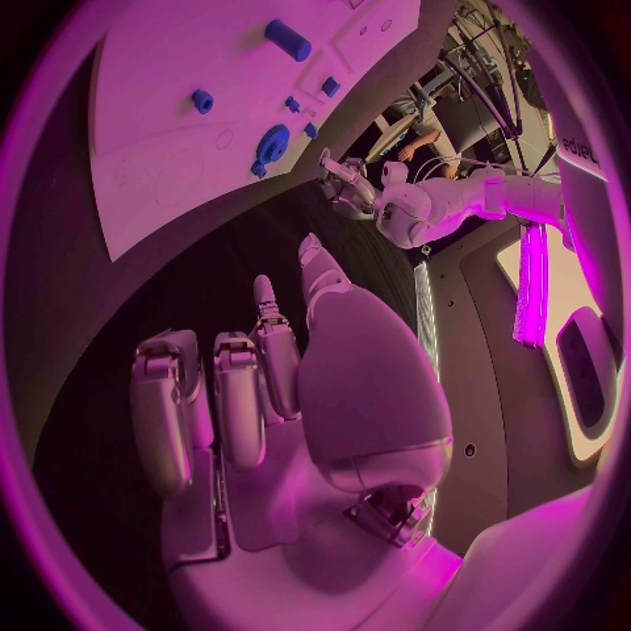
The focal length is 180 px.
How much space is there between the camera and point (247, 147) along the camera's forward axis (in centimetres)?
19.4

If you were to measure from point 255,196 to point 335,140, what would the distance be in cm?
30.3

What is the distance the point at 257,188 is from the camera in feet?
1.090

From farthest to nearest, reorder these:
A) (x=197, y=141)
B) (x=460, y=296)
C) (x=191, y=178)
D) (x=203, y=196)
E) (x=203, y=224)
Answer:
(x=460, y=296) > (x=203, y=224) > (x=203, y=196) > (x=191, y=178) > (x=197, y=141)

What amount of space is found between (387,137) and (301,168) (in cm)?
131.4

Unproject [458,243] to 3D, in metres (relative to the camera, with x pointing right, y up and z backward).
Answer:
(2.482, 0.966, -2.282)

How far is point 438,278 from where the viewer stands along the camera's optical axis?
220.6 cm

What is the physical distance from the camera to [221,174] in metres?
0.194

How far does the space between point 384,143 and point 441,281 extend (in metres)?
1.739

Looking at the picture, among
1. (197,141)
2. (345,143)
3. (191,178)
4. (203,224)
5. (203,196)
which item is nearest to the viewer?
(197,141)

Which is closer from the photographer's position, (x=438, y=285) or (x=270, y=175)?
(x=270, y=175)

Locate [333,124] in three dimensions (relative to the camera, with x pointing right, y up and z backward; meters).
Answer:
(0.054, 0.369, -0.330)

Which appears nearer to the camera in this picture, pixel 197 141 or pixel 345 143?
pixel 197 141

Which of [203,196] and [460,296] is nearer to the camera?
[203,196]

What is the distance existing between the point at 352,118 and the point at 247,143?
375 millimetres

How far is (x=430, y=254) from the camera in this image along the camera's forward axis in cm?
259.3

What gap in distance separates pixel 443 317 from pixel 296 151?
219.0 centimetres

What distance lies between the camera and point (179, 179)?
0.137 m

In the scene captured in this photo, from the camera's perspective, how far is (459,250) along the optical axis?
2.181 m

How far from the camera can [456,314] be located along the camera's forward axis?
1640 mm

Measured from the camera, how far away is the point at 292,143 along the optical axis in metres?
0.278

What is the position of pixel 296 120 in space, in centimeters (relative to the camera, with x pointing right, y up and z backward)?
(-2.3, 25.4, -22.1)

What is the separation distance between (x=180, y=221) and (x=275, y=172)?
21.8 cm
